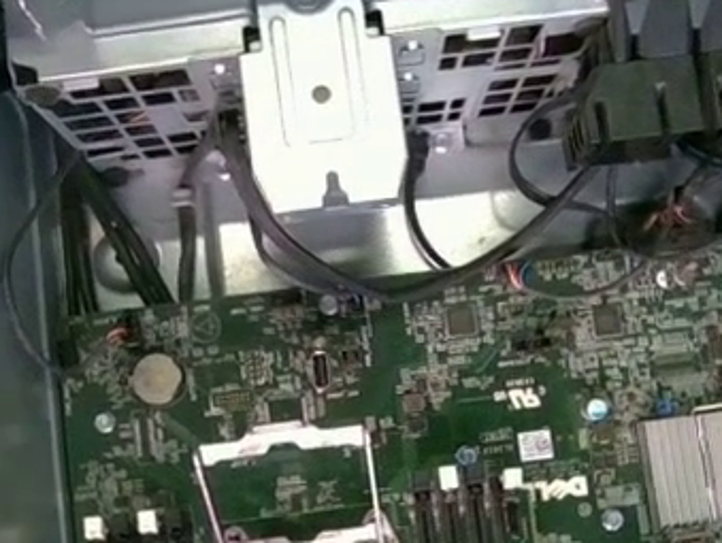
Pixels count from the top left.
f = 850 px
Not the pixel distance, the real one: how far is the spot at (50,150) from the spot at (348,377)?
A: 88 mm
B: 157 mm
B: 157 mm
Need depth of the spot at (50,150) from the camera.
A: 638 mm
B: 1138 mm
C: 358 mm
D: 2029 mm
C: 358 mm
Give me the range from the camera to the spot at (622,252).
A: 197 mm
B: 345 mm
B: 345 mm
I need to know: is the spot at (669,52) nearer the camera than the spot at (207,282) is?
A: Yes
B: No
A: Yes
Not the pixel distance, the real one: how far is the spot at (141,501) from the spot at (669,52)?
A: 249 mm
B: 118 mm
C: 524 mm
D: 1103 mm
A: 249 mm
Estimate, in the real 3D scene, the distance from the spot at (622,252) to the spot at (207,282).
A: 372 mm
B: 805 mm
C: 1744 mm
D: 171 mm
D: 171 mm
